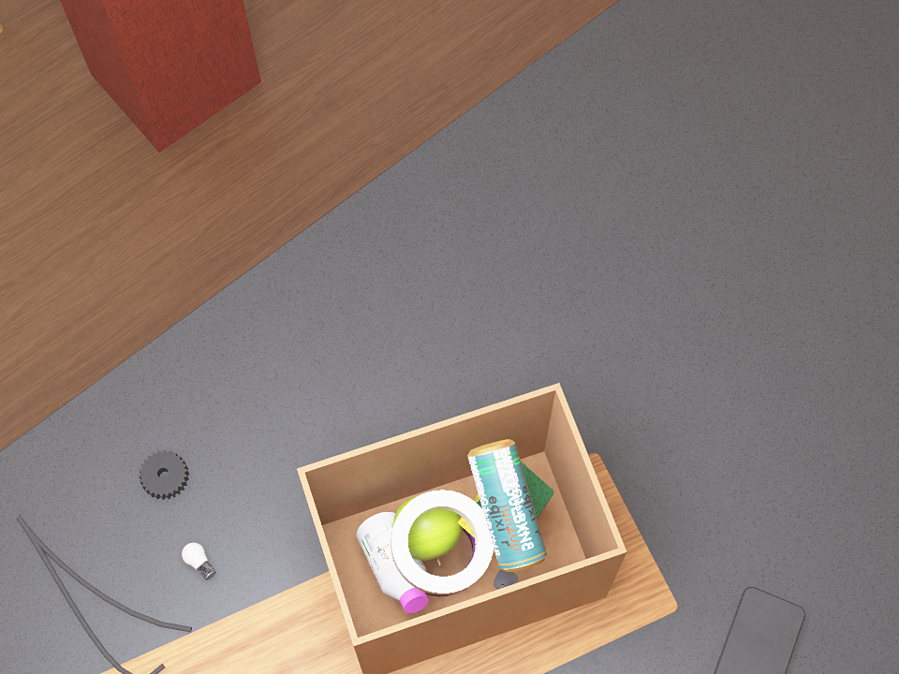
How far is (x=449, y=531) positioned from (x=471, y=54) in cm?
148.1

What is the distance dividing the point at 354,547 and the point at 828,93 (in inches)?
35.25

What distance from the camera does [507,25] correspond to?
290.7 centimetres

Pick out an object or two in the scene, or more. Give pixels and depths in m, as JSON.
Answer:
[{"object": "bottle", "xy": [384, 564], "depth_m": 1.654}, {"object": "gear", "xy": [167, 483], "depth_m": 1.768}]

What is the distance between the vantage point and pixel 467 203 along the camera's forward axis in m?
1.931

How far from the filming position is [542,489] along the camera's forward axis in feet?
5.481

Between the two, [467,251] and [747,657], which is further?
[467,251]

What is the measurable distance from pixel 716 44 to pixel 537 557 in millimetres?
847

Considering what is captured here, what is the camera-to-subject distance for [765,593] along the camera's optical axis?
1.723 m

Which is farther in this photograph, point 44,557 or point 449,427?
point 44,557

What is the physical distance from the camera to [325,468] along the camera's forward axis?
1.572m

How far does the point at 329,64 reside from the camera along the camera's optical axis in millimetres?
2874

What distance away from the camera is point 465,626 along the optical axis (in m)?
1.599

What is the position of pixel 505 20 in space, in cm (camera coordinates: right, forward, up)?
(11.1, 291.2, 63.3)

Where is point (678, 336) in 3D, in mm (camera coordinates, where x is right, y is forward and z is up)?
(291, 1857, 1)

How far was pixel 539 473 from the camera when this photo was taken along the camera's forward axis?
178.5 centimetres

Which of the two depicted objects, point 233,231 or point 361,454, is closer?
point 361,454

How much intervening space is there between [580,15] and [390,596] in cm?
160.2
